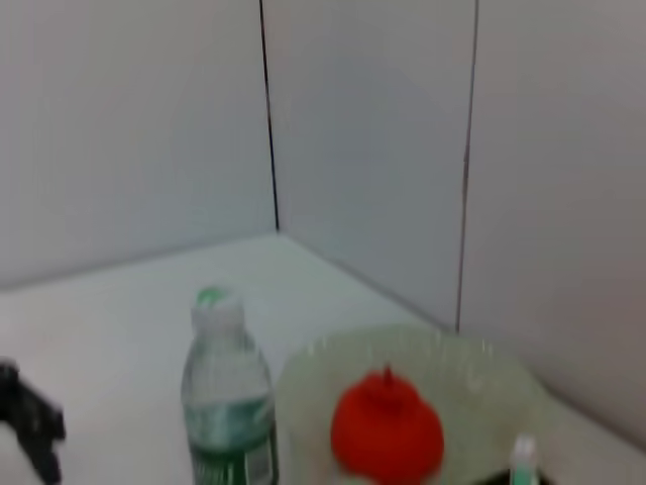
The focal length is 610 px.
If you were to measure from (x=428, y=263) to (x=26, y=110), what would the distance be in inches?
20.01

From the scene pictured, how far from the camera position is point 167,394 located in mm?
577

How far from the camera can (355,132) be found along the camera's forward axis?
716 mm

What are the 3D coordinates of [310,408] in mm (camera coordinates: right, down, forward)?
(-16, 135, 504)

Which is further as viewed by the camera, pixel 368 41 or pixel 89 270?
pixel 89 270

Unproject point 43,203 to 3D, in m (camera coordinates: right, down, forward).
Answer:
(-0.364, -0.051, 0.785)

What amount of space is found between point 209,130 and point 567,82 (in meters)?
0.528

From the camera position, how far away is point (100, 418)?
1.793ft

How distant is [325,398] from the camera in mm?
521

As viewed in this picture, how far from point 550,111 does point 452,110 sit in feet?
0.360

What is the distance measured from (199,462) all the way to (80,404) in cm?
22.2

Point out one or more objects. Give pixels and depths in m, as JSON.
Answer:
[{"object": "plate", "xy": [485, 373], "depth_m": 0.529}]

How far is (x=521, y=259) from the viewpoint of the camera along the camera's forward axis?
54.6 centimetres

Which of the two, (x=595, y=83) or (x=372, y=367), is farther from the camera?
(x=372, y=367)

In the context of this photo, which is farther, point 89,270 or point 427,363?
point 89,270

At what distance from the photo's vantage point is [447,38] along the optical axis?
554 mm

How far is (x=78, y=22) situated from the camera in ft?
2.399

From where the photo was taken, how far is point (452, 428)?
511 mm
